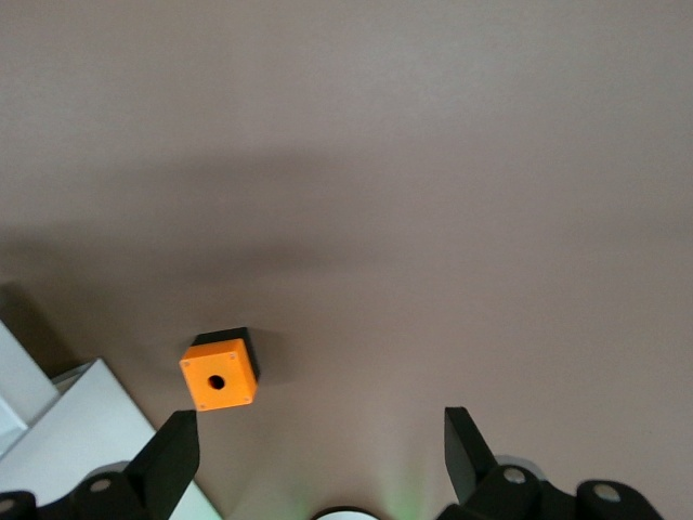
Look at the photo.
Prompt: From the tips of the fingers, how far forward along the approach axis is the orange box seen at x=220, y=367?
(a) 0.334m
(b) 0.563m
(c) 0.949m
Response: (a)

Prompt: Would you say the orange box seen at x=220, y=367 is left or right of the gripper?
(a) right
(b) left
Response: (b)

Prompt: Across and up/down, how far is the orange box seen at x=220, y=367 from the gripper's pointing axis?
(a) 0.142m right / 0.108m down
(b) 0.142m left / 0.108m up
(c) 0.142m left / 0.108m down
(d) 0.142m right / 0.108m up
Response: (c)

